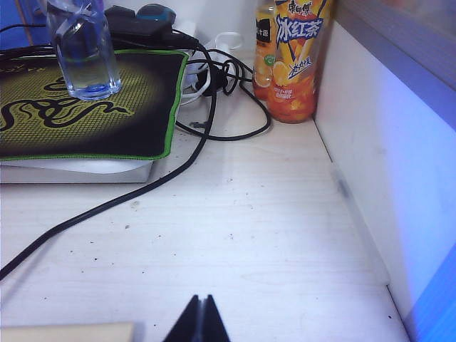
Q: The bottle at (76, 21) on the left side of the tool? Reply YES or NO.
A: YES
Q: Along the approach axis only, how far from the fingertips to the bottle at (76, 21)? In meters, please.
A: 0.268 metres
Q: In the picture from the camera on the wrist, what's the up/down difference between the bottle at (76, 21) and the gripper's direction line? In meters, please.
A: 0.041 metres up
